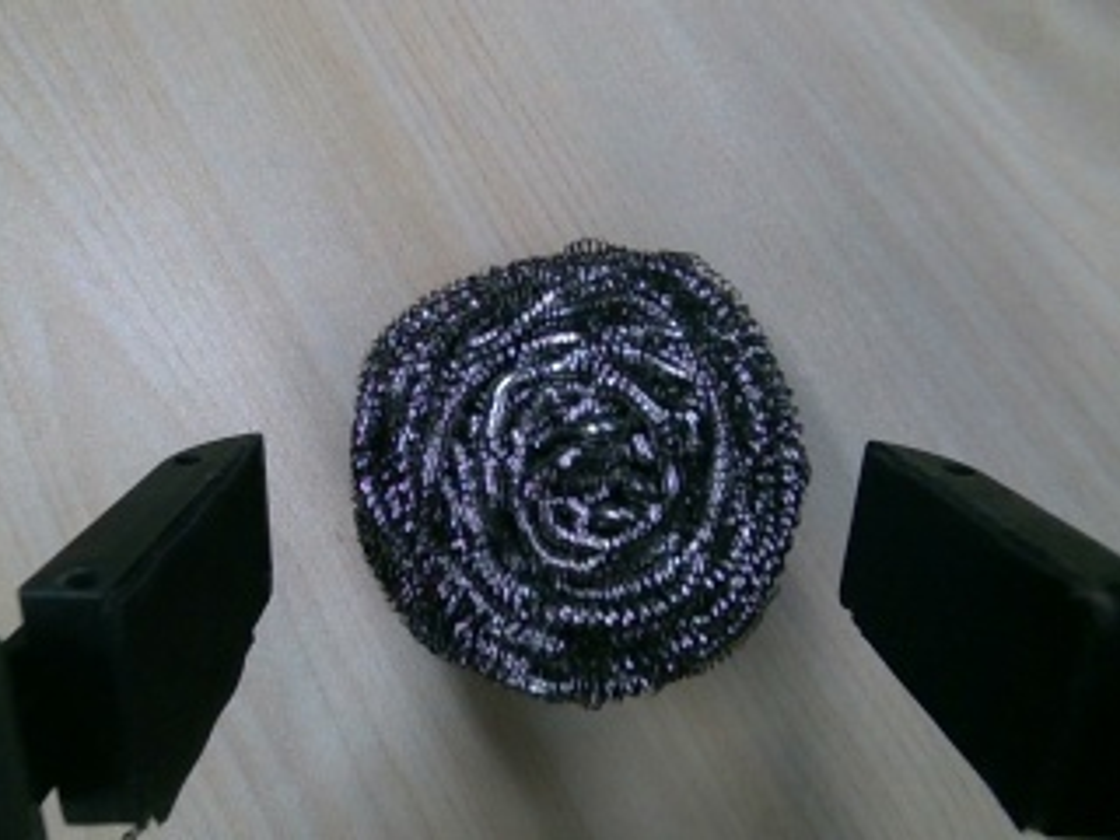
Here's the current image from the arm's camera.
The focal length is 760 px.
How much is the width of the coiled steel-wool scouring ball (m)? Digits only.

0.06

